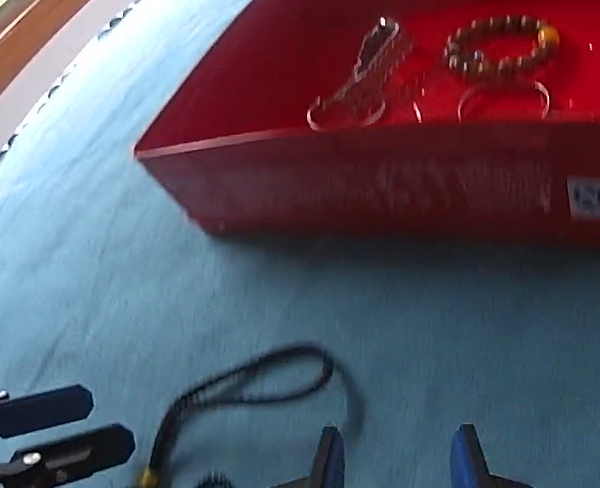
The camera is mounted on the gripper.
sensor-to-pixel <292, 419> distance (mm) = 206
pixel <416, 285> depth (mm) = 215
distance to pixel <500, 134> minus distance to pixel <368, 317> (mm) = -58
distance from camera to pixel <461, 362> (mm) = 185
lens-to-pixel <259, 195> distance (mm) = 250
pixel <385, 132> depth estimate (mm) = 182
